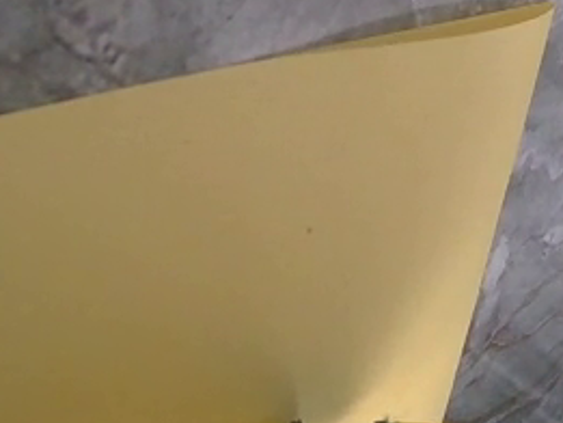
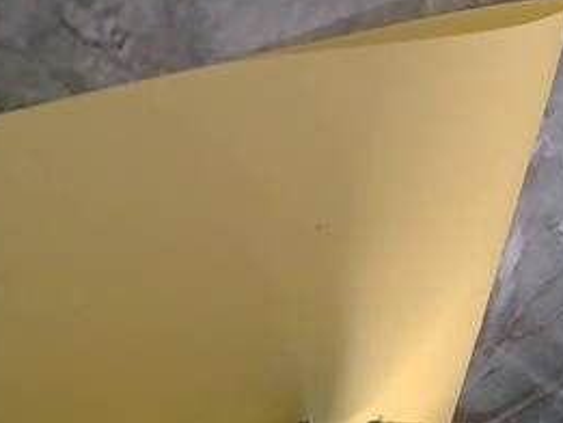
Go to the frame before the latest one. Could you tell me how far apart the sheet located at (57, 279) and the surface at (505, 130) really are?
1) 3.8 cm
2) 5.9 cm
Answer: 2
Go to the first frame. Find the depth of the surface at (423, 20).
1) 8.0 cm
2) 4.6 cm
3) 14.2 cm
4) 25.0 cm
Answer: 1
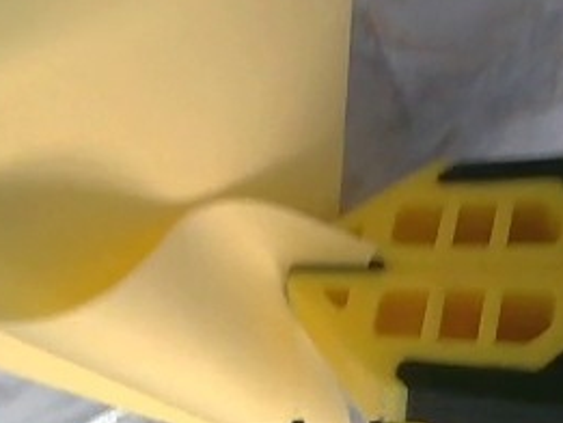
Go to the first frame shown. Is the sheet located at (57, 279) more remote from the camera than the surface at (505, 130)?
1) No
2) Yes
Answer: 1
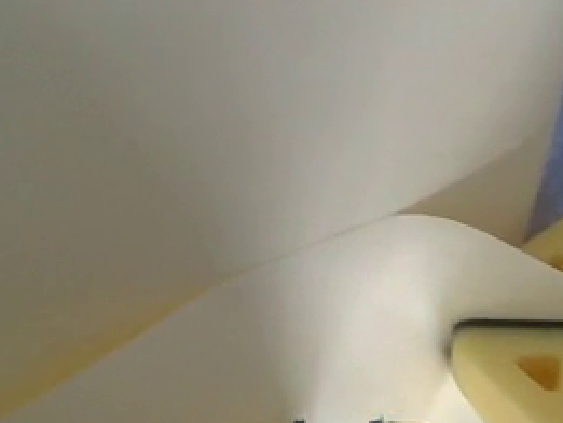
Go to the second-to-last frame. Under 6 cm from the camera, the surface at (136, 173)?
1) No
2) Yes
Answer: 1
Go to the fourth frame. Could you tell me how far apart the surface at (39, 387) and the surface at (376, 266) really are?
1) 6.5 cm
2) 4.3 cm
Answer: 2
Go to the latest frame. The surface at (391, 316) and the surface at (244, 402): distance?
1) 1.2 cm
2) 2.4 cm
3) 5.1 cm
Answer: 2
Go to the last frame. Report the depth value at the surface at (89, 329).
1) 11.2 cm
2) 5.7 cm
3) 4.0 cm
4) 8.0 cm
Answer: 4
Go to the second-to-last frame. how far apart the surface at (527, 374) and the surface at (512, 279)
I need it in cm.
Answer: 1.9 cm
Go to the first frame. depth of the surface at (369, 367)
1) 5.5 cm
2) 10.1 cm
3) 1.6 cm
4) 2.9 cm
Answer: 2
